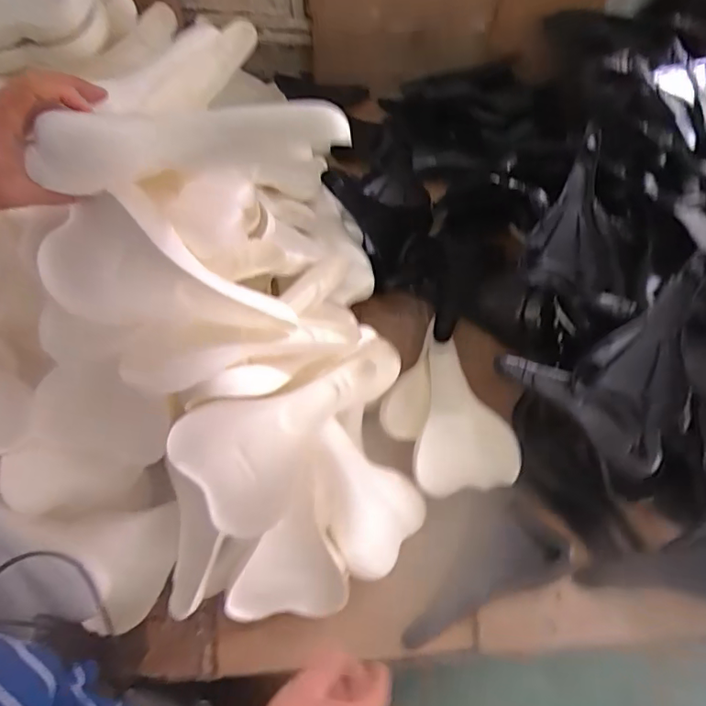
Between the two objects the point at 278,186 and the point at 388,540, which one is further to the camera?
the point at 278,186

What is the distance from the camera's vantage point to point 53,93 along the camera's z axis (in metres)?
0.44

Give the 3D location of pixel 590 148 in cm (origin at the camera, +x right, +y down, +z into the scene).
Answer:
(35.6, -30.6, 79.1)

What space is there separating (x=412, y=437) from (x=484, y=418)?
0.373 ft

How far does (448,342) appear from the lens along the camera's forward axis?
2.795 feet

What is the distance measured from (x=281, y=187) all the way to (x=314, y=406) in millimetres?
403

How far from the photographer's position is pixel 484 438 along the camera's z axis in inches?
31.39

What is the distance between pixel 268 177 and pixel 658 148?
2.030ft

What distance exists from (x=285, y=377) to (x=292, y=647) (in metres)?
0.38

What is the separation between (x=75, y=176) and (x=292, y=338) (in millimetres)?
271

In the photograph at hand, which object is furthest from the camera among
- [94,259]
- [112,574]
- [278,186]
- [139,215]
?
[278,186]

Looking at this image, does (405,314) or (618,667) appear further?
(618,667)

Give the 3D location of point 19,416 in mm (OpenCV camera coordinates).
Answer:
(-355, 68, 564)

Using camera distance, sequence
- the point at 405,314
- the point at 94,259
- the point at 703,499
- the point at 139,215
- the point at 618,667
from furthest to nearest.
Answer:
the point at 618,667 → the point at 405,314 → the point at 703,499 → the point at 94,259 → the point at 139,215

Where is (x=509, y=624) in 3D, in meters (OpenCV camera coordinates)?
(0.211, 0.368, 0.715)

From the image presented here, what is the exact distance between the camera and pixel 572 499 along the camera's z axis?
2.628 feet

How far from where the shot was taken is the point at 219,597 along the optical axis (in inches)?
28.59

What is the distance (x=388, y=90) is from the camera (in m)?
1.49

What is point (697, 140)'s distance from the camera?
0.89 metres

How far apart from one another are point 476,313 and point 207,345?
0.53 m

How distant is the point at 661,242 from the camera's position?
79.3 cm

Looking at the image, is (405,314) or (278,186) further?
(405,314)

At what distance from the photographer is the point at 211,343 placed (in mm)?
583
